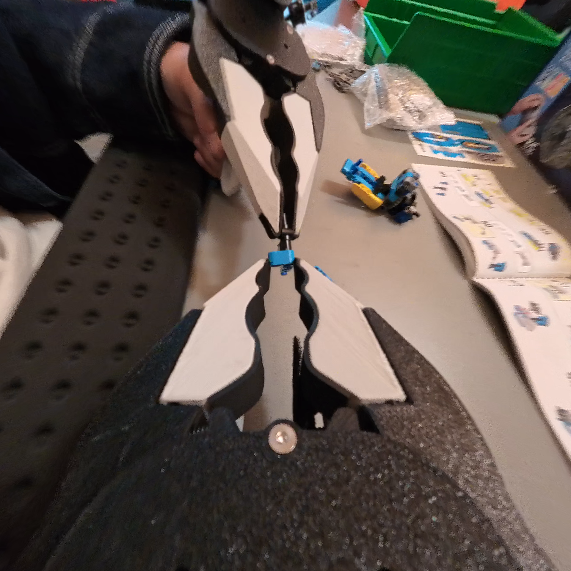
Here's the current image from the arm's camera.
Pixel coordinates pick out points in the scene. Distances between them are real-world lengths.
(1) What's the length of the vector from point 152,538 to point 283,39?
Solution: 241 mm.
(2) What's the length of the vector from point 437,425 to point 544,172?
Solution: 527 mm.
(3) What's the length of the vector from point 196,337 to point 11,533?
Solution: 131 mm.
(4) How far away does point 283,39 sit from the point where this was shot?
Solution: 161 mm.
(5) What is the depth value of point 437,425?
Solution: 57 mm.
(6) Along the viewing direction, how far away is point 152,538?
Solution: 39 mm.
(7) What's the distance to point 78,216 from the camera position?
Solution: 188 mm.
